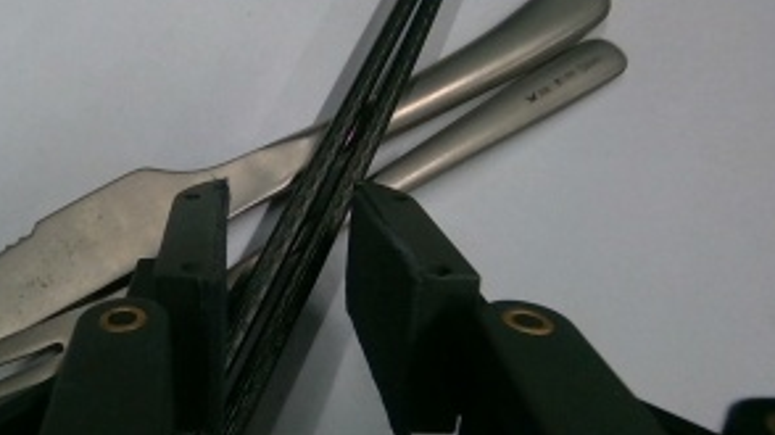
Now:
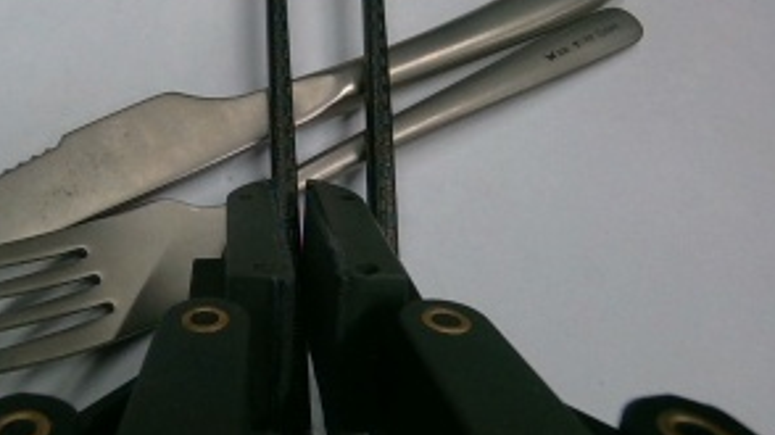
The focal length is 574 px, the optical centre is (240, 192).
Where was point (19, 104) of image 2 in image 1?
out of view
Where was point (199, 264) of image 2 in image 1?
on the gripper
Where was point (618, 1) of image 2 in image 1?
[599, 31]
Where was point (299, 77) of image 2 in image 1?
[271, 143]
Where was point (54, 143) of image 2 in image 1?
[27, 231]
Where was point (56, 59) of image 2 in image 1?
[28, 141]
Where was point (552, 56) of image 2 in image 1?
[533, 97]
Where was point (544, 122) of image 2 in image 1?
[528, 168]
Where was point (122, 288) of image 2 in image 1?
hidden
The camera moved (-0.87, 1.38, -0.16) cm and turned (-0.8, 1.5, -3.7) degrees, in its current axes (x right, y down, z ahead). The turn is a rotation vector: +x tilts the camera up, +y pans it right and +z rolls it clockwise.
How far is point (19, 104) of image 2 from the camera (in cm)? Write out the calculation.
In image 1: out of view, so can't triangulate
Depth ≈ 12.4 cm
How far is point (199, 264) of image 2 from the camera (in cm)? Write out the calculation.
In image 1: it moves with the camera, so can't triangulate
Depth ≈ 10.0 cm
